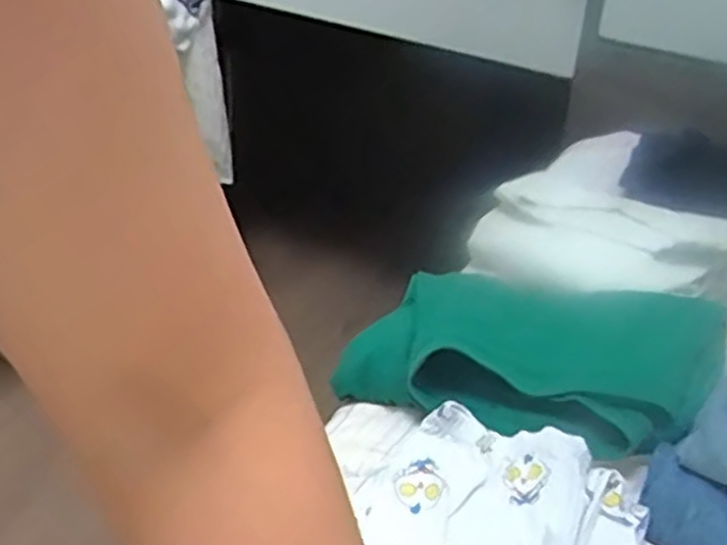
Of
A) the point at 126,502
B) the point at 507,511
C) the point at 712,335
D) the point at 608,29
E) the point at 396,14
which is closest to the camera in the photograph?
the point at 126,502

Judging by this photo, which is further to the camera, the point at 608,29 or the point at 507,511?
the point at 608,29

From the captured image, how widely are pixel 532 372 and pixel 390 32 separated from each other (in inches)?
26.13

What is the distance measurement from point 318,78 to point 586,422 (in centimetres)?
74.9

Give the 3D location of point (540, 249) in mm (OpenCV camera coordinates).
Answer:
(181, -23, 812)

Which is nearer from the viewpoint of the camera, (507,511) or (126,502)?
(126,502)

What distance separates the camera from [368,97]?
1124 millimetres

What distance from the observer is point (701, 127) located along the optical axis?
877 mm

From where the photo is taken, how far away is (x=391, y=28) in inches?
43.88

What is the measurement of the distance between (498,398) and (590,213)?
0.29 metres

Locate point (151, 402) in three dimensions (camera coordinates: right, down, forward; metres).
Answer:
(-0.060, 0.037, 0.226)

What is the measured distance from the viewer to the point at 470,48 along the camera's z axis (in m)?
1.04

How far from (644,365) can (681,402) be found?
46 mm

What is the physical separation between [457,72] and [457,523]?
2.379 feet

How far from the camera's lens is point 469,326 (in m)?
0.66

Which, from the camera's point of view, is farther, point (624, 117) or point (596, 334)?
point (624, 117)

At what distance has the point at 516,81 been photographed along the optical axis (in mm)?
1041

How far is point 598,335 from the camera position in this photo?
25.48 inches

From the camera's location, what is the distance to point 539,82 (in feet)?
3.33

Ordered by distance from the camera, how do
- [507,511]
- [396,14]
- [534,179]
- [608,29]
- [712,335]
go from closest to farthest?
1. [507,511]
2. [712,335]
3. [534,179]
4. [608,29]
5. [396,14]

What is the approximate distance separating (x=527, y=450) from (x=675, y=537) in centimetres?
11.2

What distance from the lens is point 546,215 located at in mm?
826

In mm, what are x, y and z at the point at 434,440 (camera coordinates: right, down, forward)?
(51, 120, 568)
